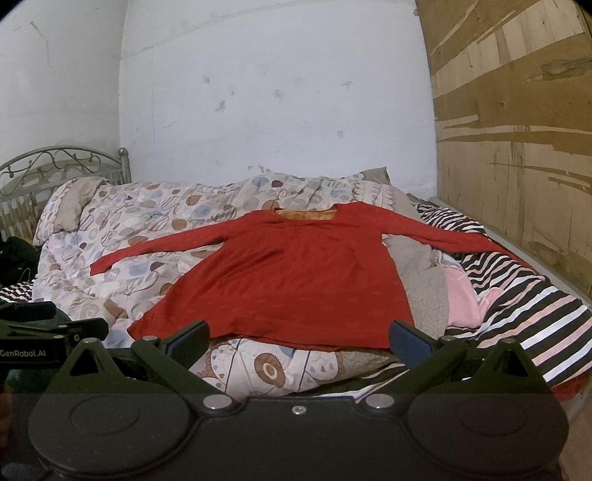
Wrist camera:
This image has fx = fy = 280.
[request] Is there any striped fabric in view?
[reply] Yes, there is.
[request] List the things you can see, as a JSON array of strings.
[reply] ["red long-sleeved garment", "bed", "metal headboard", "patterned bedding", "black and white striped fabric", "pink fabric", "pale wall", "brown wooden-looking panel", "black gripper"]
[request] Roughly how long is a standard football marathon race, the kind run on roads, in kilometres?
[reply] A standard road marathon is about 42.2 kilometres long.
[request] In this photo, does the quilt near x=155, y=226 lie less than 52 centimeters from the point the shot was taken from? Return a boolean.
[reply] False
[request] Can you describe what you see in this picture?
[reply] A long-sleeved red garment is spread out on a bed covered with patterned bedding, with a pale wall behind it and my black gripper in the foreground.
